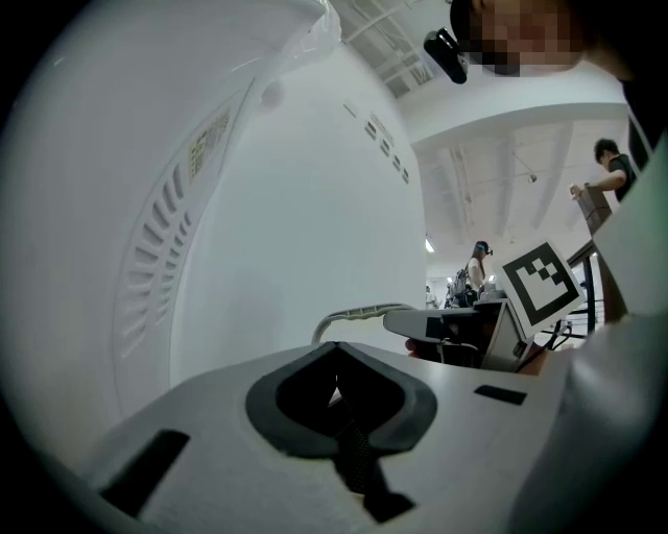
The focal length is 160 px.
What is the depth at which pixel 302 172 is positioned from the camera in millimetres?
361

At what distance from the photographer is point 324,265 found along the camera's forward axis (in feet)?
1.287

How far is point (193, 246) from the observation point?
0.202m

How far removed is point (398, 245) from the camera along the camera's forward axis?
2.367ft

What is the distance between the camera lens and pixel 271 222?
0.993ft

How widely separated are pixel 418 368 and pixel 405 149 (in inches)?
61.10

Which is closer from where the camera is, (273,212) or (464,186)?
(273,212)

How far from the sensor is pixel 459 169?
7.960 feet

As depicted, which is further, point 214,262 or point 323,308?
point 323,308

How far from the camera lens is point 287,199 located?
330mm

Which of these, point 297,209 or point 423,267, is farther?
point 423,267

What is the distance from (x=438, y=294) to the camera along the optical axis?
5.370 metres

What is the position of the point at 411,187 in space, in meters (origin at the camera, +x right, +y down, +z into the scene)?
(0.564, -0.570, 1.008)

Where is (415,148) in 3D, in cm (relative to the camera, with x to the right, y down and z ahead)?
(84.1, -120.5, 129.2)

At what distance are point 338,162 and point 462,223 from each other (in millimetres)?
5180

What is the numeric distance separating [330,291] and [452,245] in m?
6.129

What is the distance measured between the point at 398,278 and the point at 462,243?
5.935 meters
